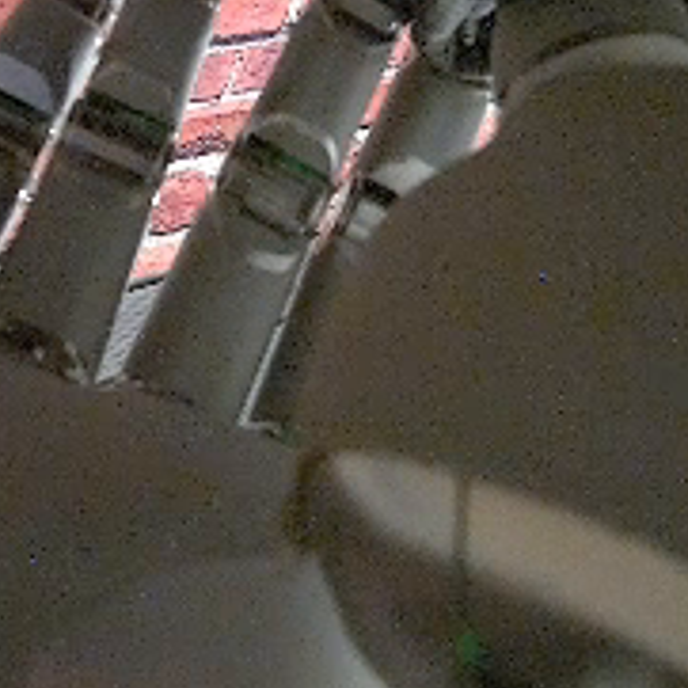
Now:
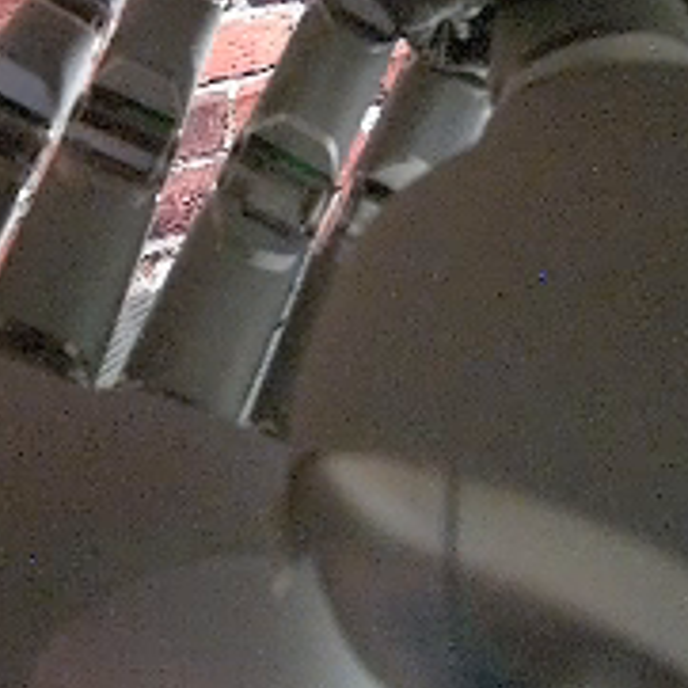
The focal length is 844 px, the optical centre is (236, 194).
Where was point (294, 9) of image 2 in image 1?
hidden
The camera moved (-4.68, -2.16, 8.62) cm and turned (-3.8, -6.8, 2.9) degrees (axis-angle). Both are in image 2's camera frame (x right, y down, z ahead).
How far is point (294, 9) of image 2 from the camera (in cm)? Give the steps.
In image 1: hidden, so can't triangulate
Estimated depth ≈ 66.5 cm
